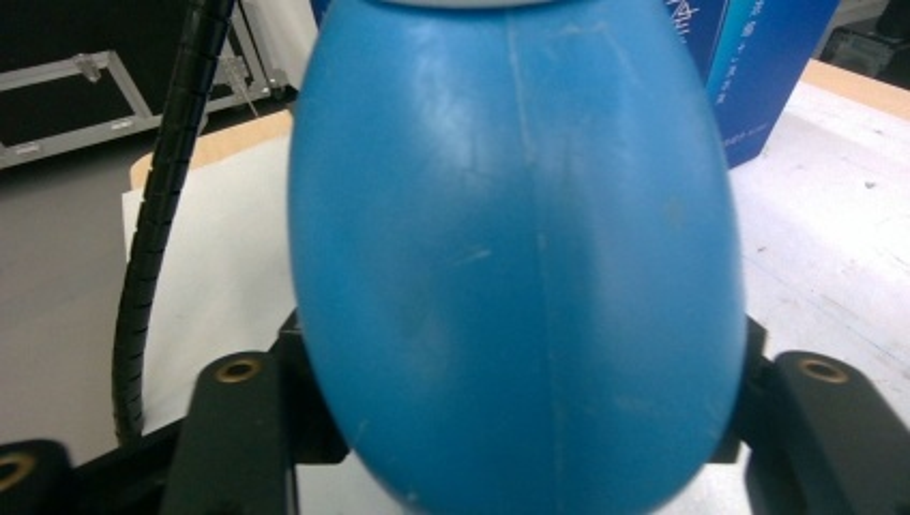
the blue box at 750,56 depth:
23.0 cm
